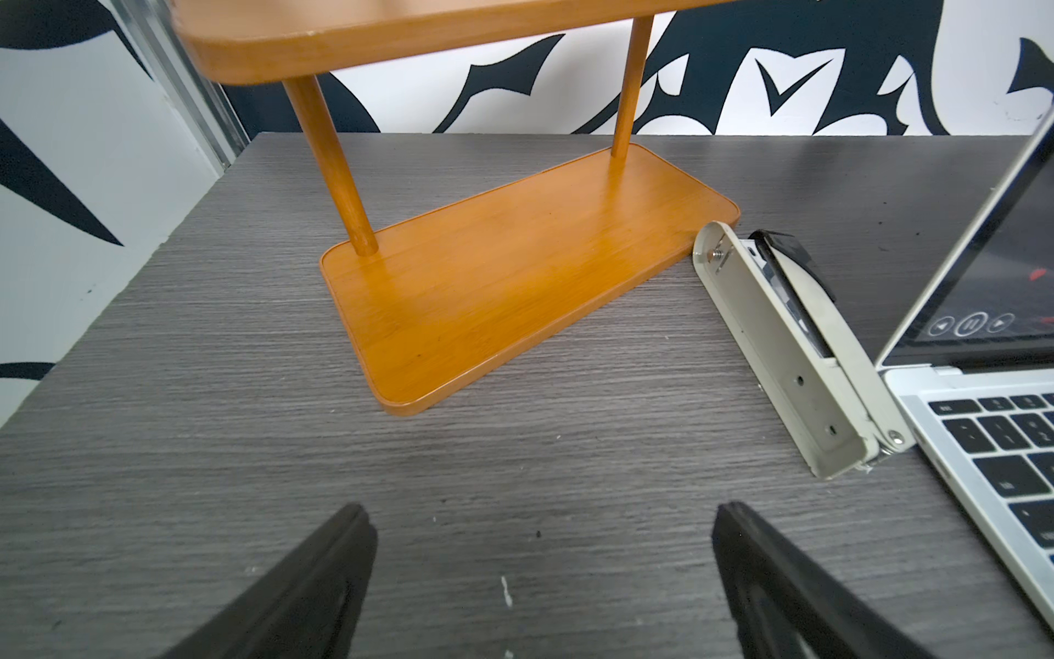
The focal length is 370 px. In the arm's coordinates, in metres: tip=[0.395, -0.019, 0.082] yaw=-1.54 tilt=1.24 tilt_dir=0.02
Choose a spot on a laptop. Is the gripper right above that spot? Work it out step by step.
Laptop: at (964, 364)
Where the gripper would land: (532, 584)
Gap right in the picture ≈ 0.247 m
Gap up in the picture ≈ 0.096 m
Picture right, in the arm's axes = (cos(yaw), sin(yaw)) = (cos(-1.54), sin(-1.54)) = (0.031, -1.000)
Picture up, in the arm's axes = (-sin(yaw), cos(yaw)) = (1.000, 0.031)
Move = gap right * picture right + gap up * picture up = 0.247 * (0.031, -1.000) + 0.096 * (1.000, 0.031) = (0.104, -0.244) m
Target = tip + move = (0.395, -0.019) + (0.104, -0.244) = (0.499, -0.263) m
Length of the move = sqrt(0.104^2 + (-0.244)^2) = 0.265 m
Lined up (within 0.02 m)? 0.265 >= 0.02, so no
